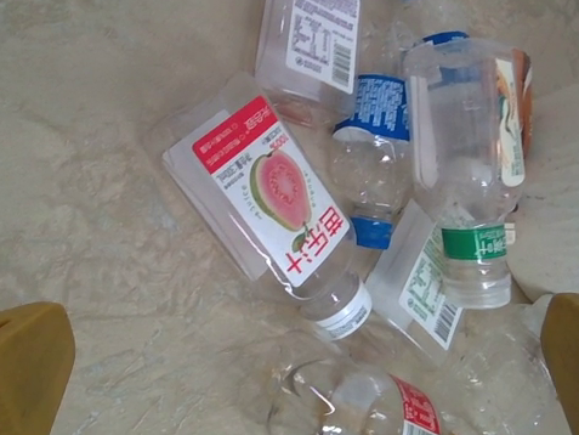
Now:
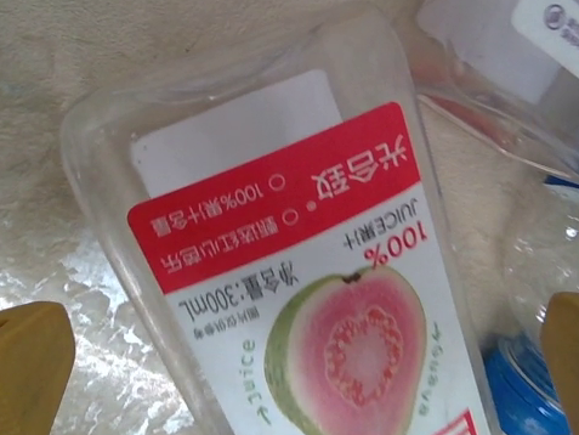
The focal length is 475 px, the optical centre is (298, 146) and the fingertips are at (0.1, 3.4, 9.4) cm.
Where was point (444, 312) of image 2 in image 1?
[305, 165]
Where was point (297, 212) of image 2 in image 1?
[244, 135]
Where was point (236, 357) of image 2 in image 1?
[241, 193]
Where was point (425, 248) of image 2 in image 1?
[289, 142]
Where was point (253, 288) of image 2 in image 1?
[238, 165]
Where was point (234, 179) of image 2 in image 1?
[221, 127]
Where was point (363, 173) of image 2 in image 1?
[259, 119]
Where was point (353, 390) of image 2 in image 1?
[285, 198]
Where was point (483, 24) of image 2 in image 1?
[278, 69]
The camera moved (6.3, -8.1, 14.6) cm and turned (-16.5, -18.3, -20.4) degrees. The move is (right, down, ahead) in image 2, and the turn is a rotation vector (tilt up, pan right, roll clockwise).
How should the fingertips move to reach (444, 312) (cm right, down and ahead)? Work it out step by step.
Same point in image 1: (305, 165)
Lens distortion: small
Corrected for the turn = (305, 165) rotated by (16.5, 18.3, 20.4) degrees = (481, 55)
Disparity in y = 55 - 312 = -257 px
Pixels from centre = 55 - 146 = -91 px
Depth = (focal length · move down - pixels from centre · move ahead) / disparity = (475 · (-8.1) - (-91) · 14.6) / (-257) = (-3847.5 - (-1328.6)) / (-257) = -2518.9 / (-257) = 9.8 cm
Right of the camera = (x - centre x) · depth / focal length = (444 - 298) · 9.8 / 475 = 3.0 cm
Down from the camera = (y - centre y) · depth / focal length = (312 - 146) · 9.8 / 475 = 3.4 cm
Offset = (right, down, depth) - fingertips = (3.0, 3.4, 9.8) - (0.1, 3.4, 9.4) = (2.9, 0.0, 0.4) cm
Would closing now pinch that exact spot? maybe
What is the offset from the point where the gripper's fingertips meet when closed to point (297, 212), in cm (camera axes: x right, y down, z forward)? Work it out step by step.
Same point in image 1: (244, 135)
Lens distortion: small
Corrected for the turn = (244, 135) rotated by (16.5, 18.3, 20.4) degrees = (430, 2)
Disparity in y = 2 - 212 = -210 px
Pixels from centre = 2 - 146 = -144 px
Depth = (focal length · move down - pixels from centre · move ahead) / disparity = (475 · (-8.1) - (-144) · 14.6) / (-210) = (-3847.5 - (-2102.4)) / (-210) = -1745.1 / (-210) = 8.3 cm
Right of the camera = (x - centre x) · depth / focal length = (297 - 298) · 8.3 / 475 = 0.0 cm
Down from the camera = (y - centre y) · depth / focal length = (212 - 146) · 8.3 / 475 = 1.2 cm
Offset = (right, down, depth) - fingertips = (0.0, 1.2, 8.3) - (0.1, 3.4, 9.4) = (-0.1, -2.2, -1.1) cm
Would closing now pinch that exact spot? no
